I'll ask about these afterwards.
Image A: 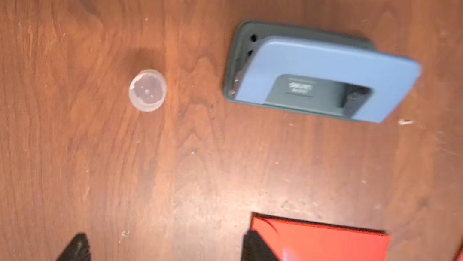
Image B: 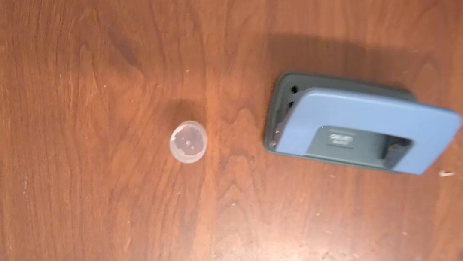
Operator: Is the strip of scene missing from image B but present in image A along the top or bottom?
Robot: Bottom
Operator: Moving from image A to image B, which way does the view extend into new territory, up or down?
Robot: Up
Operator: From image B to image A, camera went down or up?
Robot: Down
